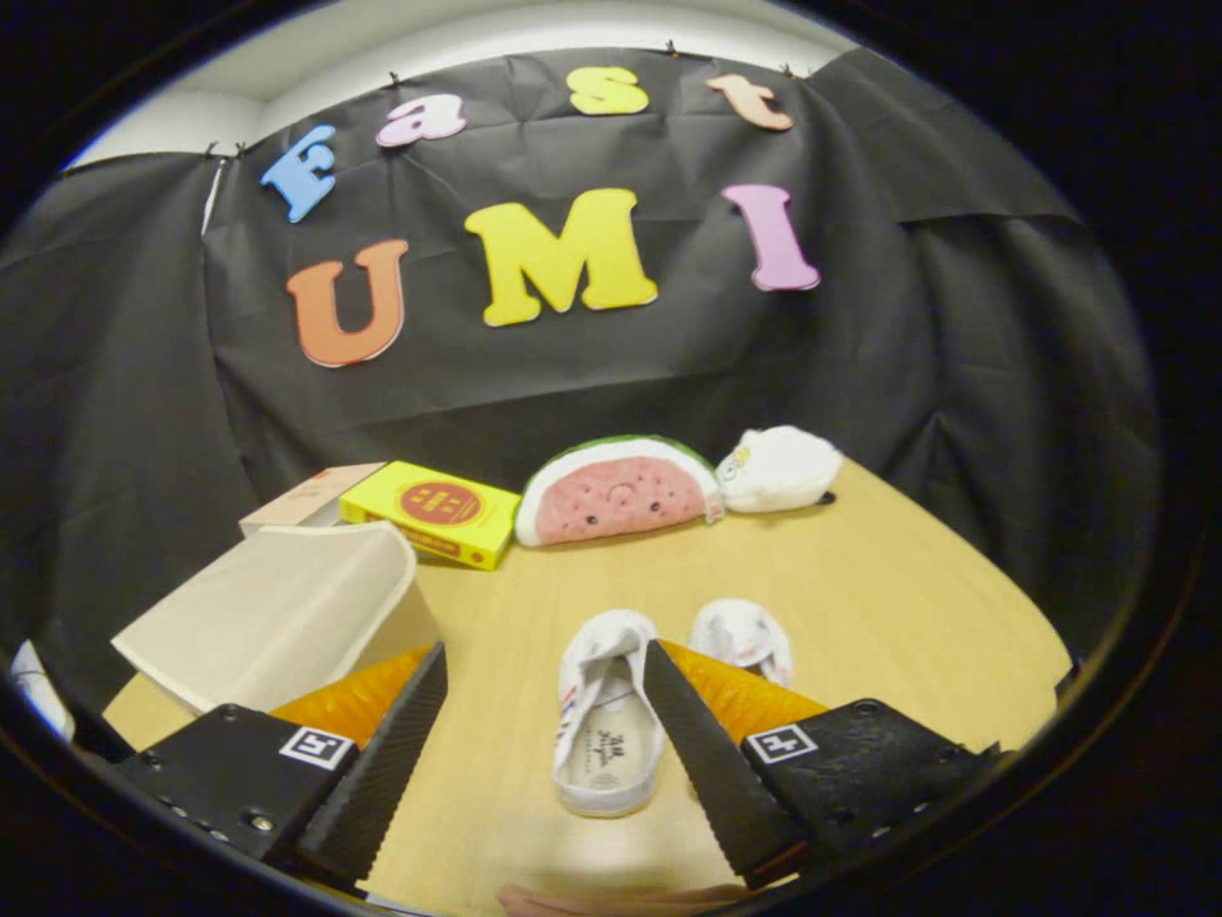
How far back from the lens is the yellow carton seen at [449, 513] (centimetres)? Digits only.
60.2
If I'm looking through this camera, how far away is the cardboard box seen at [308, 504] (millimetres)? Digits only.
573
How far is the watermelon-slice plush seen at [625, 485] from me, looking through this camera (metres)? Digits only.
0.551
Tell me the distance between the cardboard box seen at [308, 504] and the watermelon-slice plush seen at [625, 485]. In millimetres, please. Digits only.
494
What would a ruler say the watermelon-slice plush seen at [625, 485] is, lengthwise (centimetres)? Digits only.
27.6
